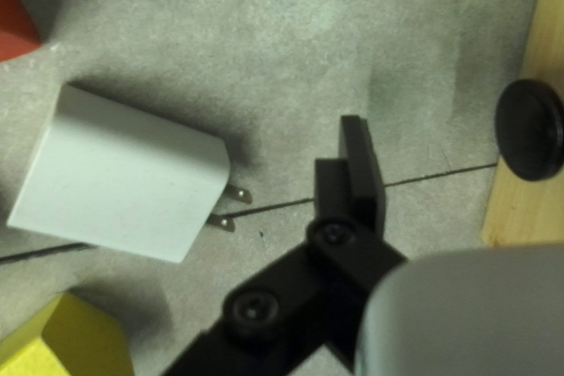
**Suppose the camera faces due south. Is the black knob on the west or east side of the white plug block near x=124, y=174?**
West

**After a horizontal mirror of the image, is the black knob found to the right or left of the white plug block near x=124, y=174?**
Left

